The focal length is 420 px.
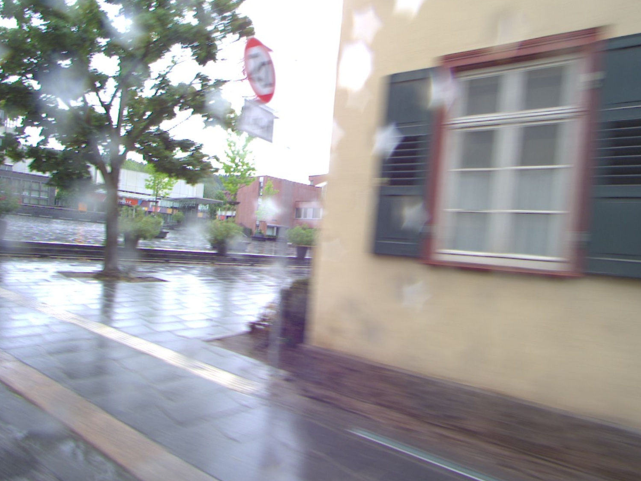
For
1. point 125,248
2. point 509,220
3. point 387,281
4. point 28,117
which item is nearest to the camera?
point 509,220

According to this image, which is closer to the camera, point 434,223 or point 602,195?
point 602,195

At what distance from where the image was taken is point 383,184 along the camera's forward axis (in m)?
3.60

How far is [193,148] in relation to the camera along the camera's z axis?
11038 millimetres

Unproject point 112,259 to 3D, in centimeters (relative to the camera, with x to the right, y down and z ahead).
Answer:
(-494, 43, 974)

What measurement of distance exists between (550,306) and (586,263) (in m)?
0.35

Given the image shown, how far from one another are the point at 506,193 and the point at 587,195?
52 centimetres

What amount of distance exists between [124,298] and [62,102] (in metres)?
4.72

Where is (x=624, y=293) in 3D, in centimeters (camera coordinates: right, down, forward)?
(192, 32, 282)

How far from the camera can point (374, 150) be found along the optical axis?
12.3 ft

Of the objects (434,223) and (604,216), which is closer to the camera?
(604,216)

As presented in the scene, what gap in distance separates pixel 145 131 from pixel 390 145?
7.72m

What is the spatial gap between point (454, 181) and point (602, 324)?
1.40 m

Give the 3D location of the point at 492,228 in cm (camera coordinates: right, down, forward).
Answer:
(133, -9, 339)

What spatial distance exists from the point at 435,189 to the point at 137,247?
47.4ft

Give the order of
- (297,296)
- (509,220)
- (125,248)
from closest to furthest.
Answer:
(509,220), (297,296), (125,248)

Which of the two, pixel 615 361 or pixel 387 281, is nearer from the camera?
pixel 615 361

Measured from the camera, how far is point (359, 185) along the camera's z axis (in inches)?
151

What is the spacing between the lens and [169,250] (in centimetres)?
1670

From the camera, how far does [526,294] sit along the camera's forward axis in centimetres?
310

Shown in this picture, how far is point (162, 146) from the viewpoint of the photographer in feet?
31.9

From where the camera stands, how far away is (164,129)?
10.4 metres

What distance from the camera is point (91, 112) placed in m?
9.57
